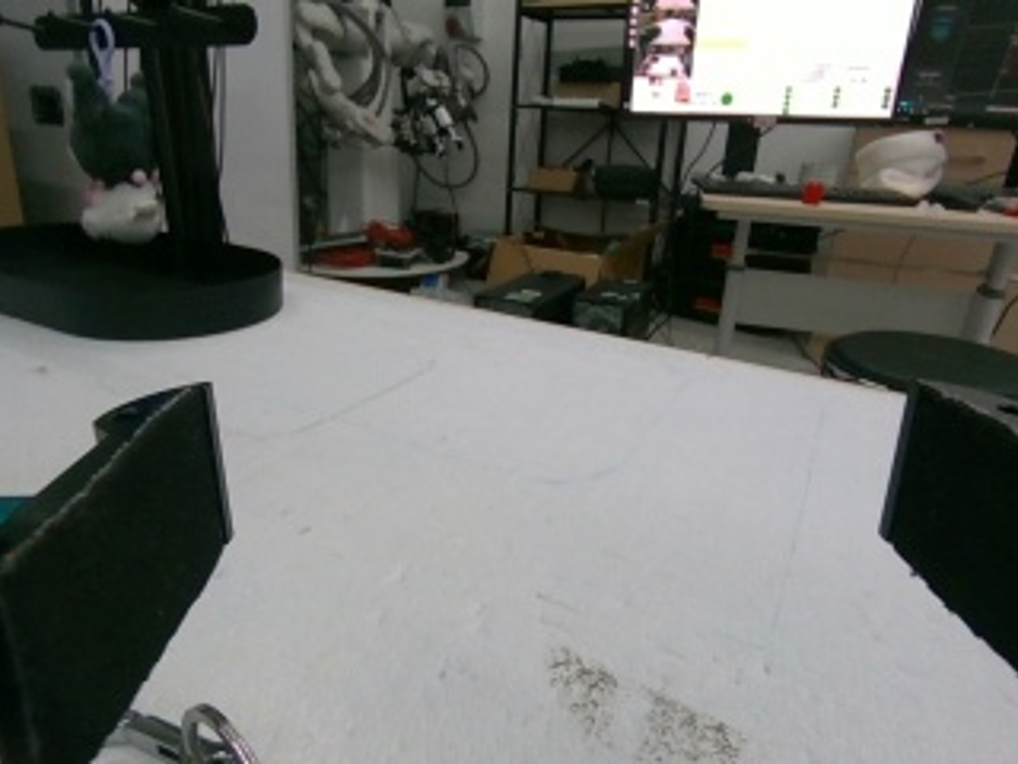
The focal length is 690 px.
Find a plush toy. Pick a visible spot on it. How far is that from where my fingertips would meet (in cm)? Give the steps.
Where the fingertips would meet: at (535, 421), depth ≈ 11.2 cm
Plush toy: at (112, 125), depth ≈ 49.8 cm
Ahead = object depth - fingertip depth = 49.8 - 11.2 = 38.6 cm
Right of the fingertips ≈ -27.5 cm
Down from the fingertips ≈ -19.1 cm
Total distance = sqrt(ahead^2 + right^2 + down^2) = sqrt(38.6^2 + (-27.5)^2 + (-19.1)^2) = 51.1 cm
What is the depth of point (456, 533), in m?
0.239
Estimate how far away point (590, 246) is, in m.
2.821
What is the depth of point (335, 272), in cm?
296.8
